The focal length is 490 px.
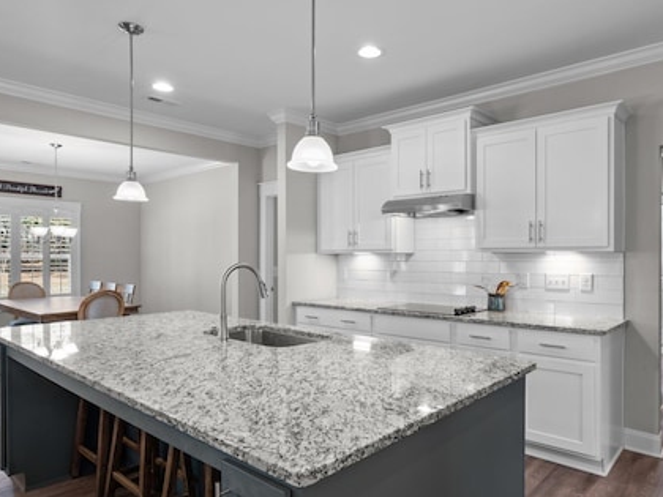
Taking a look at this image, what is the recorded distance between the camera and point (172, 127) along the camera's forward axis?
502cm

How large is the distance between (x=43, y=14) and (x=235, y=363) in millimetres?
2378

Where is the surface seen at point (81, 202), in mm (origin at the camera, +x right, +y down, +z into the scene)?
(-4007, -723, 8225)

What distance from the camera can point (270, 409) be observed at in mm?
1319

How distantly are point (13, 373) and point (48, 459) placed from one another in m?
0.55

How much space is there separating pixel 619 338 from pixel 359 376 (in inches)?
91.9

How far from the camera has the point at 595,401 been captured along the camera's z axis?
2.72 m

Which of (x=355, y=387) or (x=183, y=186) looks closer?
(x=355, y=387)

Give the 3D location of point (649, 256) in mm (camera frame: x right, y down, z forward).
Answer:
(2096, 52, 3045)

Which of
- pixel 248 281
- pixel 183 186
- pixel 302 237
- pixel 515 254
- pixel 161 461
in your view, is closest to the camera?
pixel 161 461

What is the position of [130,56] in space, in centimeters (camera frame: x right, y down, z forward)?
(-134, -129, 343)

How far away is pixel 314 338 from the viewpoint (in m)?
2.49

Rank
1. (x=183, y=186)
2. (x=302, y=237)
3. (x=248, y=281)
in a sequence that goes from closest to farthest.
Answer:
(x=302, y=237) → (x=248, y=281) → (x=183, y=186)

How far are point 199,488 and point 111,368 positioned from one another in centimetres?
92

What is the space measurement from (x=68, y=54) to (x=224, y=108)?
1366 millimetres

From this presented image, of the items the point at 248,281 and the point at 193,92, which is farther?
the point at 248,281

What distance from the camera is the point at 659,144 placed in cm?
305

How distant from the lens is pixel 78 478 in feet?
9.56

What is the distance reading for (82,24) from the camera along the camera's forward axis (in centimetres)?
302

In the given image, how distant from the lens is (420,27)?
9.56 ft

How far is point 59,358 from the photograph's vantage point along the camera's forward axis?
202cm

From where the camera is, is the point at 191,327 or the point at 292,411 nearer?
the point at 292,411

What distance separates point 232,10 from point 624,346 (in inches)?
127
